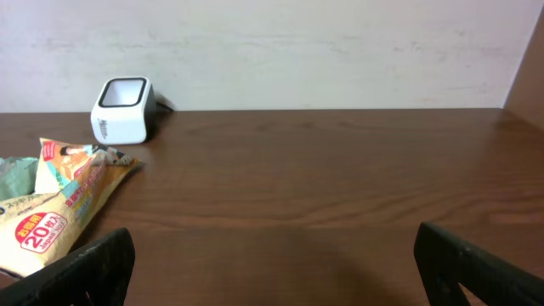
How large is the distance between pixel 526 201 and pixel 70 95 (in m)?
0.823

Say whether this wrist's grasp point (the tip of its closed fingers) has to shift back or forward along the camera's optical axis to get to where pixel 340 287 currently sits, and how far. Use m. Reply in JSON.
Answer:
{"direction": "forward", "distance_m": 0.160}

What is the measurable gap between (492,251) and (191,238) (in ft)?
1.060

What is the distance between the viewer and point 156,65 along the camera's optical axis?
56.5 centimetres

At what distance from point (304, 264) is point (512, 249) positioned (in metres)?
0.224

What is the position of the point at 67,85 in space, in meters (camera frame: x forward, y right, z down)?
(0.582, -0.430, -0.141)

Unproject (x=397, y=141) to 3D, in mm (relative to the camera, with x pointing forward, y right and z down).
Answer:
(491, 229, -18)

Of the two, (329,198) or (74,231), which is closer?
(74,231)

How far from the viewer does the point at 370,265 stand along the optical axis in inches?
10.81

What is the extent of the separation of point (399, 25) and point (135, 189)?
0.554m

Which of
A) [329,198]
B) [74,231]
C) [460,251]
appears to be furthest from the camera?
[329,198]

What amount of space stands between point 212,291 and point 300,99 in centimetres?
44.7

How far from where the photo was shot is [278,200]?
361 millimetres

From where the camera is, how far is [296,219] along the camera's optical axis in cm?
33.1

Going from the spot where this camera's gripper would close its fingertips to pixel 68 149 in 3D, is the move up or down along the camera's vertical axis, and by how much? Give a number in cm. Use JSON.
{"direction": "up", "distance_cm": 3.8}

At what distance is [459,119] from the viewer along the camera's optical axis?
57.1 centimetres

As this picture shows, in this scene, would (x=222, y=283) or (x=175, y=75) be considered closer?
(x=222, y=283)

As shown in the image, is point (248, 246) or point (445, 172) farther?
point (445, 172)

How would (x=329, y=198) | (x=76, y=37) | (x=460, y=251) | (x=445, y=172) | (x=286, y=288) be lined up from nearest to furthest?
(x=460, y=251) → (x=286, y=288) → (x=329, y=198) → (x=445, y=172) → (x=76, y=37)

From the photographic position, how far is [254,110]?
0.613 meters

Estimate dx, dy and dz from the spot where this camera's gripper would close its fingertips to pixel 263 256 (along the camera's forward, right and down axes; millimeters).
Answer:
(191, -6, 73)

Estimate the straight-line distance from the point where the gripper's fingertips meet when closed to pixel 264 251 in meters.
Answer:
0.209

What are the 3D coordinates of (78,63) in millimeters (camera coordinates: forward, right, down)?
(559, -391, -181)

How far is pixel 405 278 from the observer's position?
0.860 ft

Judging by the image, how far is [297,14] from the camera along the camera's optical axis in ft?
1.712

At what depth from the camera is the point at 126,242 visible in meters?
0.088

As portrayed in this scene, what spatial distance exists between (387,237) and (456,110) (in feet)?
1.483
